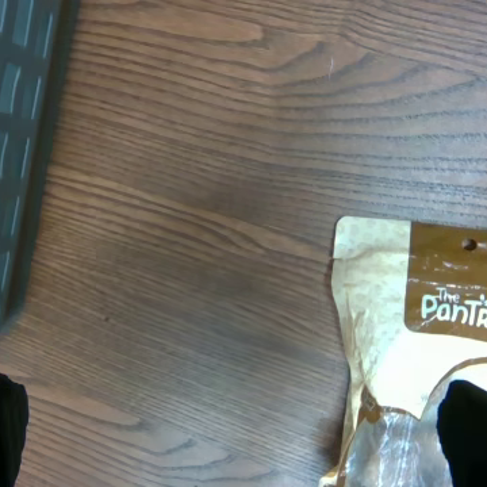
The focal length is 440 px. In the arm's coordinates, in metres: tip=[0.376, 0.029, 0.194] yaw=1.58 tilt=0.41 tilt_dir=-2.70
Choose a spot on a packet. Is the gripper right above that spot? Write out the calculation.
Packet: at (474, 305)
Spot straight below the gripper: (281, 271)
Gap right in the image ~ 0.111 m
Gap up in the image ~ -0.011 m
Image right, in the arm's axes = (cos(yaw), sin(yaw)) = (cos(1.58), sin(1.58)) = (-0.009, 1.000)
Image up, in the arm's axes = (-sin(yaw), cos(yaw)) = (-1.000, -0.009)
Move = gap right * image right + gap up * image up = 0.111 * (-0.009, 1.000) + (-0.011) * (-1.000, -0.009) = (0.010, 0.111) m
New position = tip + move = (0.376, 0.029) + (0.010, 0.111) = (0.386, 0.140) m
Length of the move = sqrt(0.010**2 + 0.111**2) = 0.111 m
Lined up (within 0.02 m)? 0.111 >= 0.02, so no
